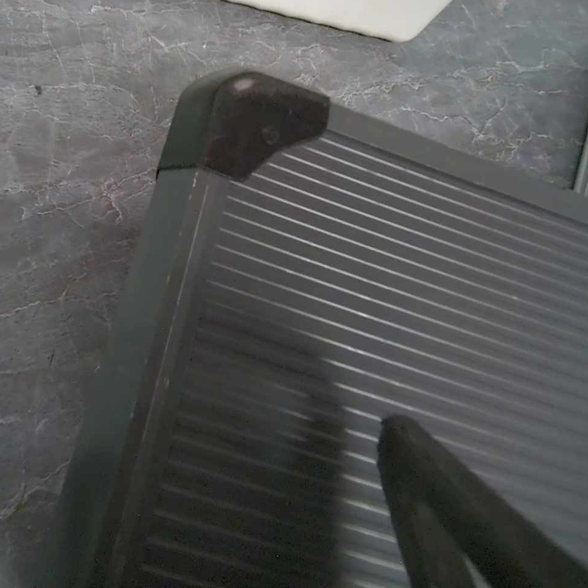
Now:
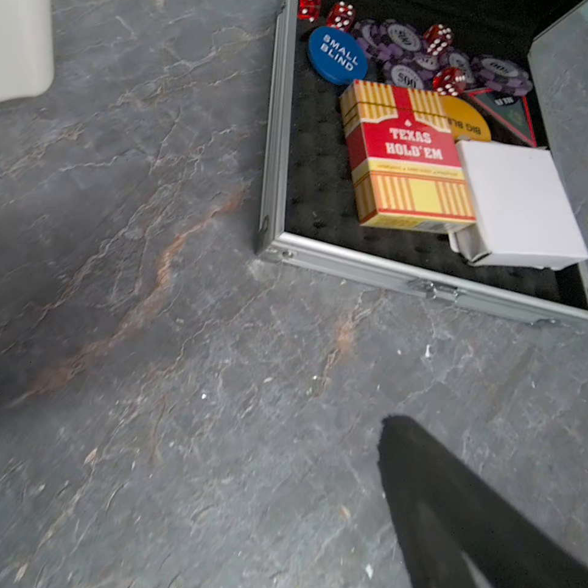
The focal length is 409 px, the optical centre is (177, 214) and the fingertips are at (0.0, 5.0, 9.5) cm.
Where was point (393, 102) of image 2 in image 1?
out of view
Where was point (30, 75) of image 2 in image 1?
[411, 24]
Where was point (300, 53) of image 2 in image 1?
out of view
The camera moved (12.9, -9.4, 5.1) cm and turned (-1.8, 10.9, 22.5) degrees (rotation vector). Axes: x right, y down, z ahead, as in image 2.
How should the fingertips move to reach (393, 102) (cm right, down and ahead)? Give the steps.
Same point in image 1: out of view, so can't triangulate
Depth by eye: about 26.9 cm
Right of the camera: about 14.2 cm
Down from the camera: about -6.9 cm
Offset = (right, down, depth) - fingertips = (14.2, -6.9, 26.9) - (0.0, 5.0, 9.5) = (14.2, -11.9, 17.4) cm
If I closed now, would that point be between the fingertips? no
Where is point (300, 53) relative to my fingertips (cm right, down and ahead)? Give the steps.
Same point in image 1: out of view, so can't triangulate
Depth by eye: about 29.4 cm
Right of the camera: about 8.8 cm
Down from the camera: about -10.9 cm
Offset = (right, down, depth) - fingertips = (8.8, -10.9, 29.4) - (0.0, 5.0, 9.5) = (8.8, -15.9, 19.9) cm
If I closed now, would that point be between the fingertips? no
